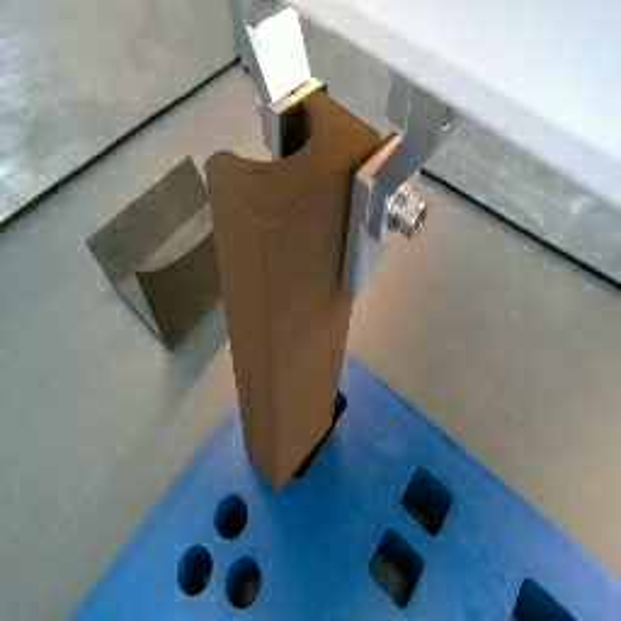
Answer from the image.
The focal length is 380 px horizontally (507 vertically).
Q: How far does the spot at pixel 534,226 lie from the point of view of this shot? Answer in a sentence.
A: In this image, the depth of the spot at pixel 534,226 is roughly 36.6 centimetres.
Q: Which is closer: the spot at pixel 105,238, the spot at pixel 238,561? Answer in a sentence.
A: The nearer to the camera, of the spot at pixel 105,238 and the spot at pixel 238,561, is the spot at pixel 238,561.
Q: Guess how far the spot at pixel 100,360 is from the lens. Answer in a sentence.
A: In camera coordinates, the spot at pixel 100,360 has a depth of 32.2 centimetres.
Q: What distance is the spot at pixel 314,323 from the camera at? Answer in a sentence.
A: In camera coordinates, the spot at pixel 314,323 has a depth of 15.4 centimetres.
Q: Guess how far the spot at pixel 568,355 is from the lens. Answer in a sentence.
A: From the lens, the spot at pixel 568,355 is about 30.9 centimetres away.
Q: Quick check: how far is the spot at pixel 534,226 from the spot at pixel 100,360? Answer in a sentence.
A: The segment joining the spot at pixel 534,226 and the spot at pixel 100,360 has a length of 41.1 centimetres.
